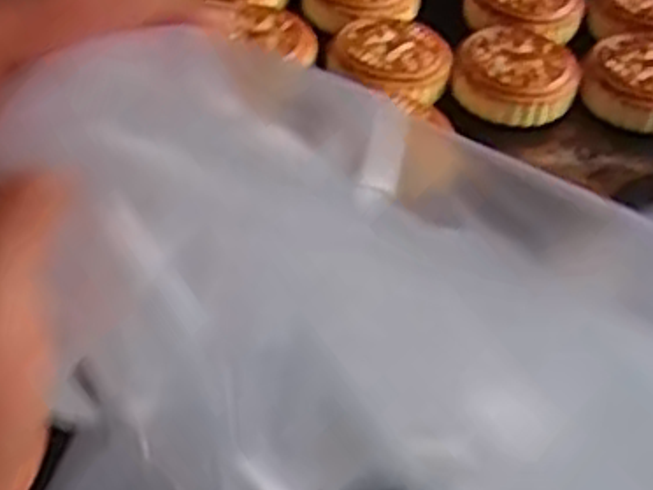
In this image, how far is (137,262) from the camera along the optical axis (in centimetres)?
22.7

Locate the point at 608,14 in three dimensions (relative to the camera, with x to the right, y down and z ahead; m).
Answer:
(0.191, -0.156, 0.712)

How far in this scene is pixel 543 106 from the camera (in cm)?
65.6

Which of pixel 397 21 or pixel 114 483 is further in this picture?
pixel 397 21

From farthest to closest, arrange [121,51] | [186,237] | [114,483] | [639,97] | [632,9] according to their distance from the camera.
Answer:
[632,9] > [639,97] > [114,483] > [186,237] > [121,51]

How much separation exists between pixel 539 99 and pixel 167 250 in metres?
0.47

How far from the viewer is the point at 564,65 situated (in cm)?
66.8

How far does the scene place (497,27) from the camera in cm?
69.0

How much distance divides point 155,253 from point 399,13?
506 mm

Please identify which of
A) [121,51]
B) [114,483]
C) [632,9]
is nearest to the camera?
[121,51]

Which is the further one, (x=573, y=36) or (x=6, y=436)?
(x=573, y=36)

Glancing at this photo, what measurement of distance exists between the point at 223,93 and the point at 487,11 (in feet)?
1.73

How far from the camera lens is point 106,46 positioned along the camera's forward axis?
8.06 inches

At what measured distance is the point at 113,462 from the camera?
13.20 inches

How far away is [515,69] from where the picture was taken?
25.91 inches

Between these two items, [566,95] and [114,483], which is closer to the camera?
[114,483]

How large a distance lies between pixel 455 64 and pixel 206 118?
0.47 m

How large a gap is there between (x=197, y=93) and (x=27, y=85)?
0.115 ft

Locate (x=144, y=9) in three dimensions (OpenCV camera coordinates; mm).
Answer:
(-37, -48, 208)

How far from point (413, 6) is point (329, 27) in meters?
0.06

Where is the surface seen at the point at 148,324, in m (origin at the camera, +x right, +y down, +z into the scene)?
(-0.043, 0.019, 0.247)

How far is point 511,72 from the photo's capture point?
2.155 ft

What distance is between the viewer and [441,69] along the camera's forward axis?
26.03 inches
